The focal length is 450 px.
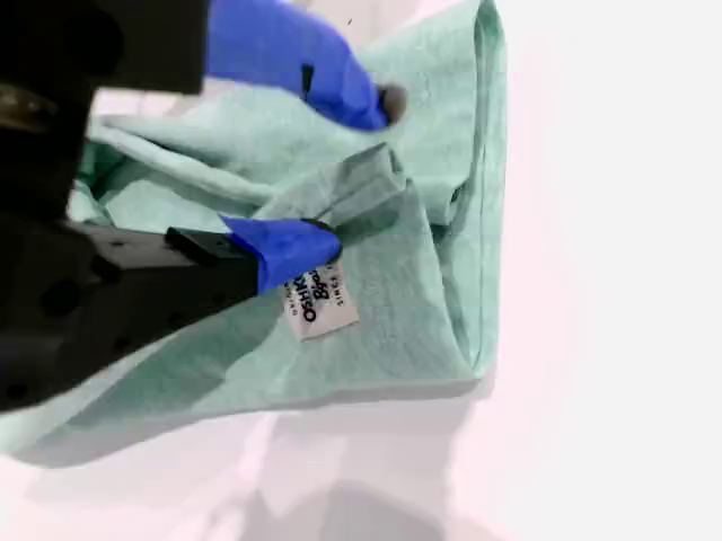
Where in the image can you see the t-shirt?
(395, 328)

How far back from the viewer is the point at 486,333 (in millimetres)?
115

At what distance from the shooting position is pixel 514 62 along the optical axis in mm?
136

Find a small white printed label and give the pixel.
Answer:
(319,304)
